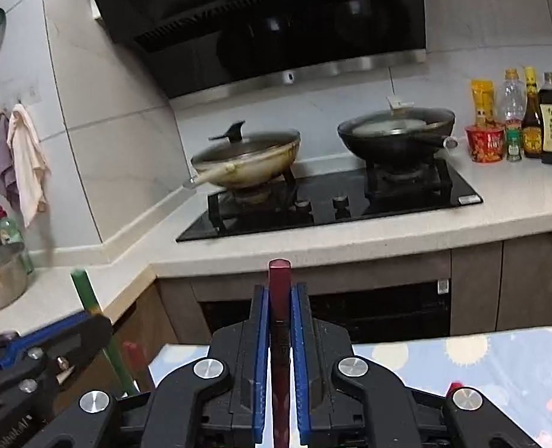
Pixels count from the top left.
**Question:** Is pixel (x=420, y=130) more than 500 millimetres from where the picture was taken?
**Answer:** Yes

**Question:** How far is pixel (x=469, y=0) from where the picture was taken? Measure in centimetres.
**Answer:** 94.3 centimetres

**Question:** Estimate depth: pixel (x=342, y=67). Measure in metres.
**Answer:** 1.080 metres

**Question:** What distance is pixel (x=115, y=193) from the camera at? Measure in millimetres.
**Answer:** 949 millimetres

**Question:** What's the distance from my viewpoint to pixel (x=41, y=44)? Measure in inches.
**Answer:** 27.6 inches

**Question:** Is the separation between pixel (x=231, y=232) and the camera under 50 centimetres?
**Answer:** No

